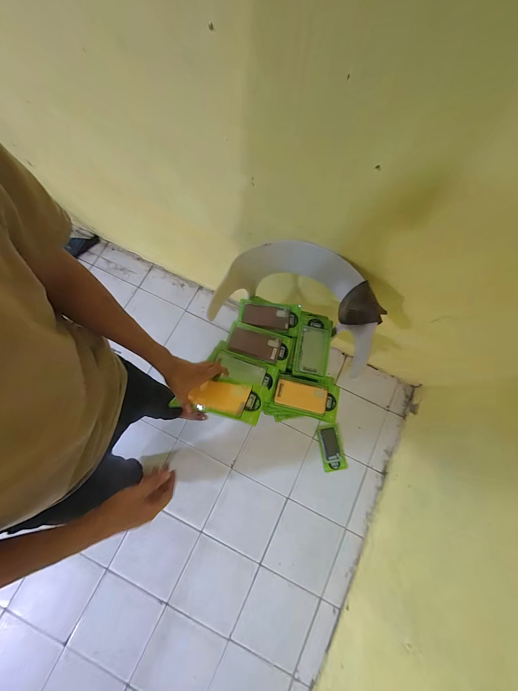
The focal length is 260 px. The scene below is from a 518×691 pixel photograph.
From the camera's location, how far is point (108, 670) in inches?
41.91

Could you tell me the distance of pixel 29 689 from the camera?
1.049 m

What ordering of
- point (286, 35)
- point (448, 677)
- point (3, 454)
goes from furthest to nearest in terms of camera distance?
point (448, 677) → point (3, 454) → point (286, 35)

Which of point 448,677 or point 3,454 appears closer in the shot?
point 3,454

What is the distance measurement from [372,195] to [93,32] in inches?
24.17

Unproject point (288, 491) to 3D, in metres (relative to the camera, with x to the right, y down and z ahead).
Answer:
(0.136, 0.674, 1.225)

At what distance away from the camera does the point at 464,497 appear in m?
0.976

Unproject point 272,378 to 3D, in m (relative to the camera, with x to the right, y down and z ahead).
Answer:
(0.043, 0.106, 0.841)

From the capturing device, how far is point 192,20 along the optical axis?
0.949 feet

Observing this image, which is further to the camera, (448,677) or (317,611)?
(317,611)

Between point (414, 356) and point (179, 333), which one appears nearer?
point (414, 356)

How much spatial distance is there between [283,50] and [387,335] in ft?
3.333

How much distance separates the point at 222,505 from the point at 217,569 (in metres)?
0.256

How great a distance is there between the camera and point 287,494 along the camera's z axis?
1226mm

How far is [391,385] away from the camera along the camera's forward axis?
1420 millimetres

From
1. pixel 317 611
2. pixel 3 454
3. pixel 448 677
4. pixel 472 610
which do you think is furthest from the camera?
pixel 317 611

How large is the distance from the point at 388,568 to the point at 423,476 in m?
0.382

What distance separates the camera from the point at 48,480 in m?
0.349

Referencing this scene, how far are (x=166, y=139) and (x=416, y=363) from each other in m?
1.197

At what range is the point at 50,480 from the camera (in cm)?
35.5

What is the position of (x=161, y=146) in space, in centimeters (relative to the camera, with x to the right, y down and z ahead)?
(-22.7, -46.2, 61.5)

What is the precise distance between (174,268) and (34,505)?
123.1cm

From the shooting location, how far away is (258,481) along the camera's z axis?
124.2 cm
